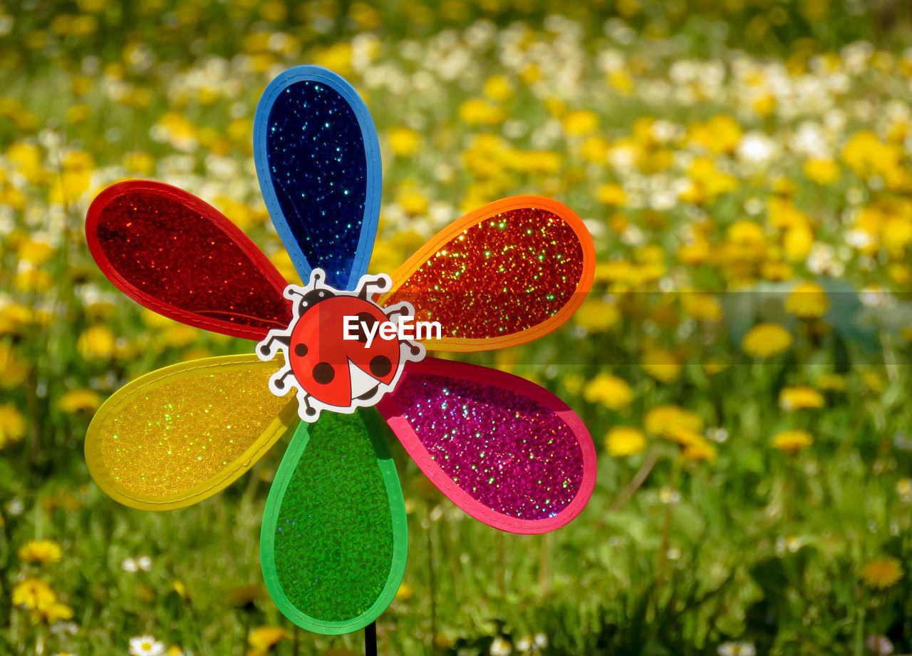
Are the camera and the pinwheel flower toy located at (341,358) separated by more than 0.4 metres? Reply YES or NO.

YES.

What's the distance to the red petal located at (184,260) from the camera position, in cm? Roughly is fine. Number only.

63

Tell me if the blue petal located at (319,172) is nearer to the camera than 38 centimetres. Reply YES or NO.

NO.

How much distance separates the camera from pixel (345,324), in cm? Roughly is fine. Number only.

61

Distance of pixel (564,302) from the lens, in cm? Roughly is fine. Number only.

64

